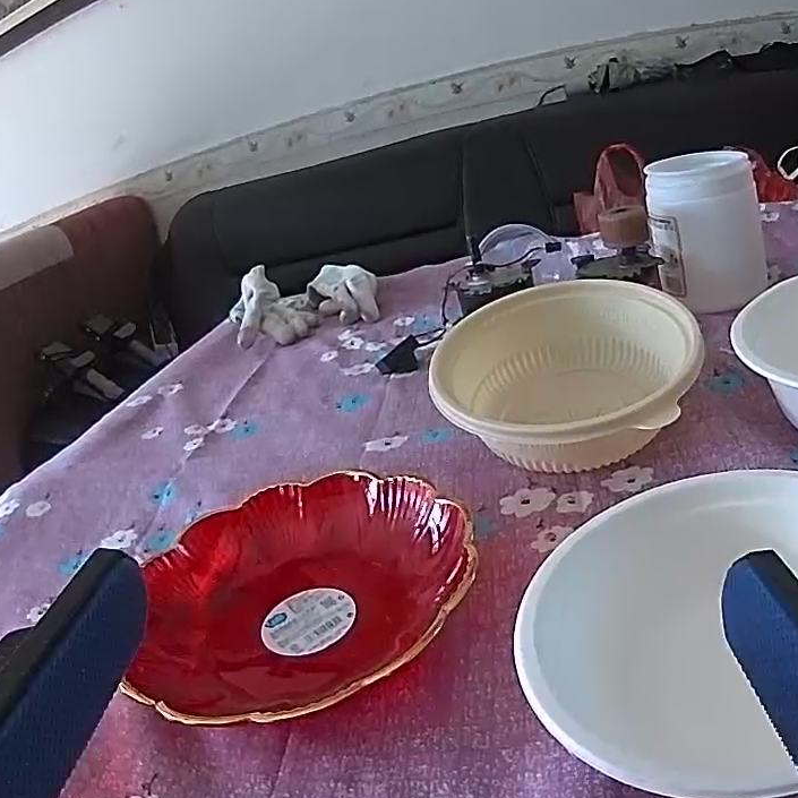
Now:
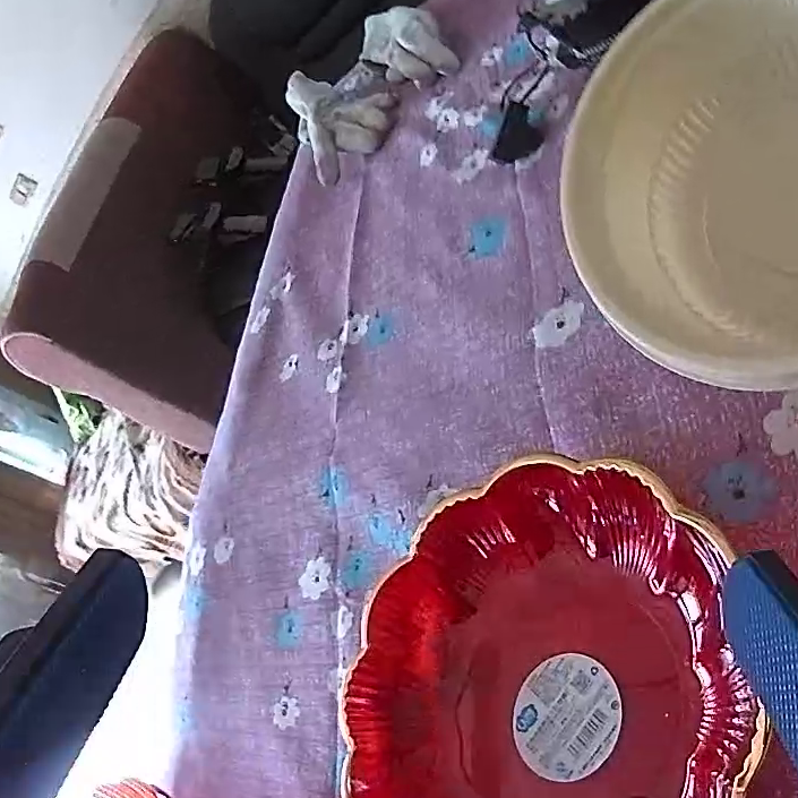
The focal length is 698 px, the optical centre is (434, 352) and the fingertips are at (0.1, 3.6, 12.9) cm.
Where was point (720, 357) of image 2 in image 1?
[493, 420]
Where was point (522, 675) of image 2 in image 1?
[284, 595]
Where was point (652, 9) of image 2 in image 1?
[527, 291]
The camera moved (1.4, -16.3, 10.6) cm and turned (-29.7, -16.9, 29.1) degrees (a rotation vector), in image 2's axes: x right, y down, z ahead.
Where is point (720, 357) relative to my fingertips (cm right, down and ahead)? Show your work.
Same point in image 1: (493, 420)
Lens distortion: large, but it has little effect on this depth
Without the rotation = (493, 420) rotated by (29.7, 16.9, -29.1) degrees = (653, -63)
Shift in y = -63 − 357 = -420 px
Pixels from centre = -63 − 352 = -415 px
Depth = (focal length × move down − pixels from centre × move ahead) / shift = (698 × (-16.3) − (-415) × 10.6) / (-420) = (-11377.4 − (-4399)) / (-420) = -6978.4 / (-420) = 16.6 cm
Right of the camera ≈ 7.3 cm
Down from the camera ≈ 0.1 cm
Offset = (right, down, depth) − fingertips = (7.3, 0.1, 16.6) − (0.1, 3.6, 12.9) = (7.2, -3.5, 3.7) cm
Would the fingertips close on that exact spot? no
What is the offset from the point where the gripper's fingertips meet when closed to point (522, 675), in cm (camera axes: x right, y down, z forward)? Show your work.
Same point in image 1: (284, 595)
Lens distortion: large, but it has little effect on this depth
Without the rotation = (284, 595) rotated by (29.7, 16.9, -29.1) degrees = (530, 223)
Shift in y = 223 − 675 = -452 px
Pixels from centre = 223 − 352 = -129 px
Depth = (focal length × move down − pixels from centre × move ahead) / shift = (698 × (-16.3) − (-129) × 10.6) / (-452) = (-11377.4 − (-1367.4)) / (-452) = -10010 / (-452) = 22.1 cm
Right of the camera ≈ 3.0 cm
Down from the camera ≈ 11.1 cm
Offset = (right, down, depth) − fingertips = (3.0, 11.1, 22.1) − (0.1, 3.6, 12.9) = (2.9, 7.5, 9.2) cm
Would the fingertips close on that exact spot? no
